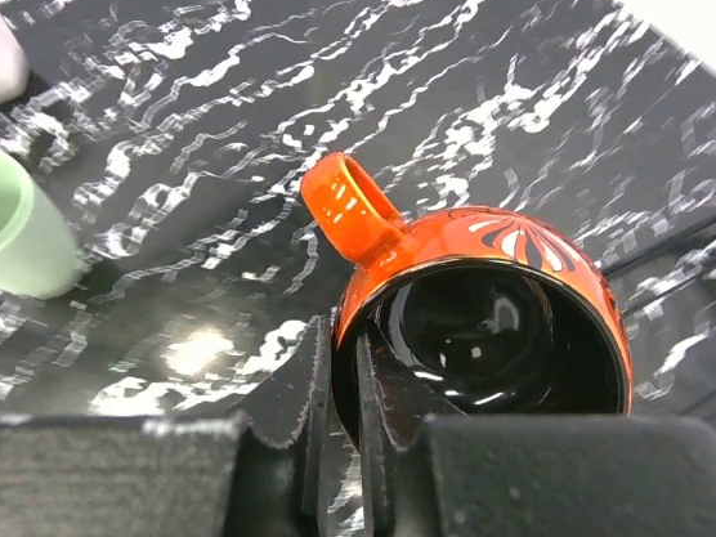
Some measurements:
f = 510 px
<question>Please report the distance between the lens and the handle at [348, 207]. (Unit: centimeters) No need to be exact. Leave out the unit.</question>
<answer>12</answer>
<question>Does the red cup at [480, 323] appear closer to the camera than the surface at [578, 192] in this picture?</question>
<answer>Yes.</answer>
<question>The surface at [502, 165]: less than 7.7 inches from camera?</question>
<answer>No.</answer>
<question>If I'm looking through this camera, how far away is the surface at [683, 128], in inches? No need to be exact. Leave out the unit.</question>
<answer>19</answer>
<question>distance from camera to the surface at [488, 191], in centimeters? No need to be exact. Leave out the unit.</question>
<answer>45</answer>
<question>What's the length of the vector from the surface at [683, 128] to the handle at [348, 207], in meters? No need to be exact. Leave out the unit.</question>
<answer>0.51</answer>
